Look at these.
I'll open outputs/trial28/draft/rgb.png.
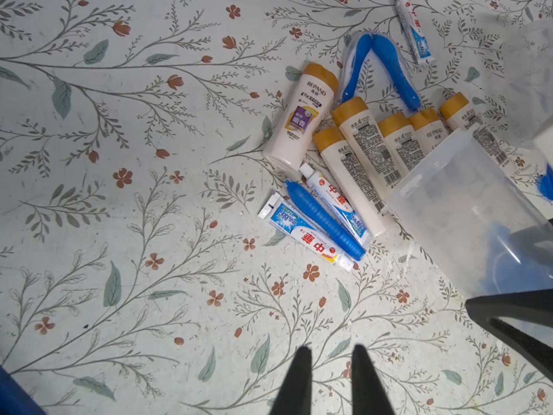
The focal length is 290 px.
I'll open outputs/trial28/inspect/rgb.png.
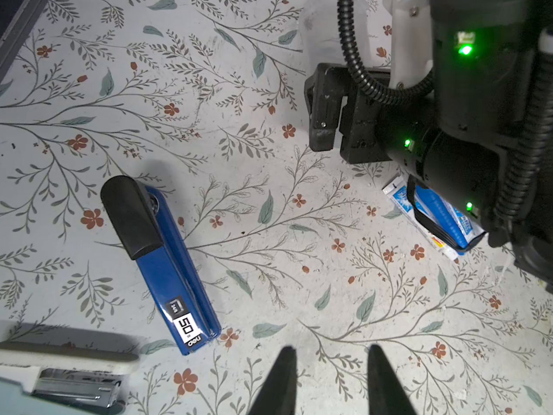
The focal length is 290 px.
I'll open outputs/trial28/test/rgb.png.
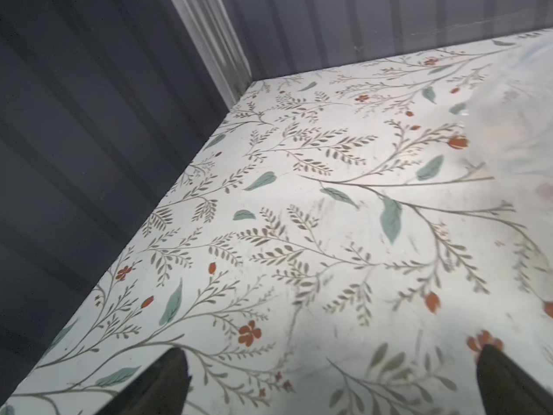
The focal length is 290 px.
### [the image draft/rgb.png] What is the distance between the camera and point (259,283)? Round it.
That's 30 cm.

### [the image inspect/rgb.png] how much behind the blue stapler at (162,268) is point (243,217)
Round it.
Around 6 cm, I think.

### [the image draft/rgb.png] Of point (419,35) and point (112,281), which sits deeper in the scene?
I think point (419,35).

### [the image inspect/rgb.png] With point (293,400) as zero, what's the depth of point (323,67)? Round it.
Roughly 11 cm farther from the camera.

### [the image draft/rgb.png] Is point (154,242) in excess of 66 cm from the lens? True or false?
false

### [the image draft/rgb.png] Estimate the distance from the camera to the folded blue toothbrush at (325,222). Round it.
About 29 cm from the camera.

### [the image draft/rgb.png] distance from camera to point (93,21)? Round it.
Depth: 33 cm.

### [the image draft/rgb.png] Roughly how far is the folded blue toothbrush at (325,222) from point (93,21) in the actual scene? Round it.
That's roughly 30 cm.

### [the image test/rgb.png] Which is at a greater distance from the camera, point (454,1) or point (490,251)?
Farther: point (454,1)

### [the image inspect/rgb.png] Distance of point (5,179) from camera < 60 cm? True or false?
true

